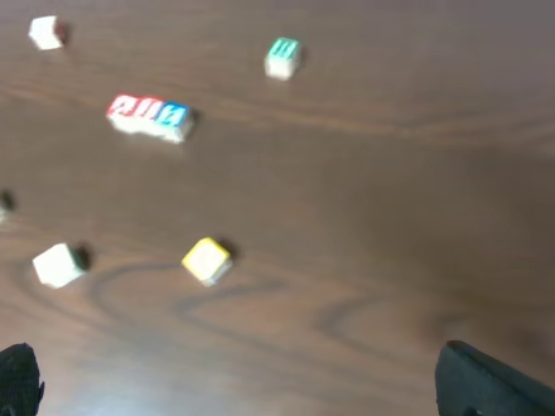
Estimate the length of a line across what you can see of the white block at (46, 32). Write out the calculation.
True size: about 4.4 cm
Edges: (29, 35), (63, 31)
Apparent size = sqrt((63 - 29)^2 + (35 - 31)^2) = 34 px
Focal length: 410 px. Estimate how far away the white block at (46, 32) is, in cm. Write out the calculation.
Depth = focal length * true size / apparent size = 410 * 4.4 / 34 = 53.1 cm
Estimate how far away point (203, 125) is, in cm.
48.7
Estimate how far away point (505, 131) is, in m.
0.427
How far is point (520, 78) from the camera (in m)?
0.450
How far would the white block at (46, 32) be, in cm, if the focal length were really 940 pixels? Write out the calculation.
Depth = focal length * true size / apparent size = 940 * 4.4 / 34 = 121.6 cm
